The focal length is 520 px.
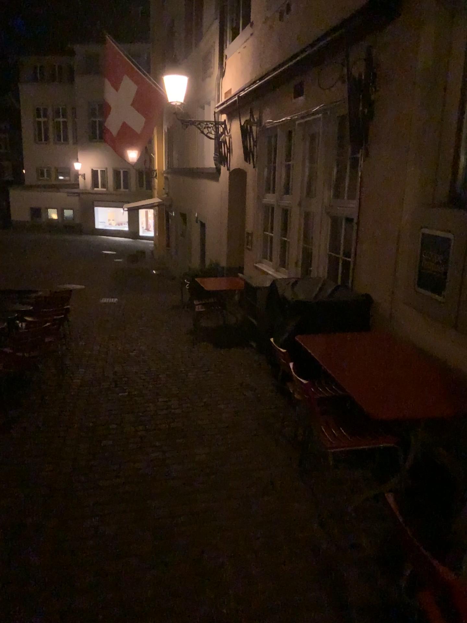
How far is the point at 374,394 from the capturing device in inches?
110

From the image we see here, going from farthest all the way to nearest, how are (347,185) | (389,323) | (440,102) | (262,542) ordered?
(347,185) → (389,323) → (440,102) → (262,542)

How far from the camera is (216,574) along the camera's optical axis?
92.3 inches

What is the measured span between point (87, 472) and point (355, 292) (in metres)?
2.83

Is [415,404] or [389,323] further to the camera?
[389,323]

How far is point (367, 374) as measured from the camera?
10.0 ft

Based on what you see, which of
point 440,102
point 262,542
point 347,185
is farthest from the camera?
point 347,185

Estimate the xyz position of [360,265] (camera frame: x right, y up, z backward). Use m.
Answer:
(1.17, 0.36, -4.77)

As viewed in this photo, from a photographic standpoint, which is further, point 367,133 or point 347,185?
point 347,185

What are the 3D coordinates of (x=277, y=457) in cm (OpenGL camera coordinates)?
(31, -105, -356)

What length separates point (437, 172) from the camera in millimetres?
3461

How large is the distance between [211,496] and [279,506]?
40 centimetres

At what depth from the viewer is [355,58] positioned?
4539mm

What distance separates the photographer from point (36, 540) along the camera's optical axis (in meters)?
2.64

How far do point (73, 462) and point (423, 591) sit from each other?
2.60m

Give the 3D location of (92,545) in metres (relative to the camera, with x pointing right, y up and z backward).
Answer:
(-0.70, -1.20, -2.59)

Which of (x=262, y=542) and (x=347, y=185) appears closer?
(x=262, y=542)

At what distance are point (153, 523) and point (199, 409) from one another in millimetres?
1776

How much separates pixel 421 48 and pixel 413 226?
3.99 ft

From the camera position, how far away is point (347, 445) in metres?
2.72

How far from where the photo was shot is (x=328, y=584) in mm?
2277

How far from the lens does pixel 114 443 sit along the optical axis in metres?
3.81

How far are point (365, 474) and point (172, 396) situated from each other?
2094mm
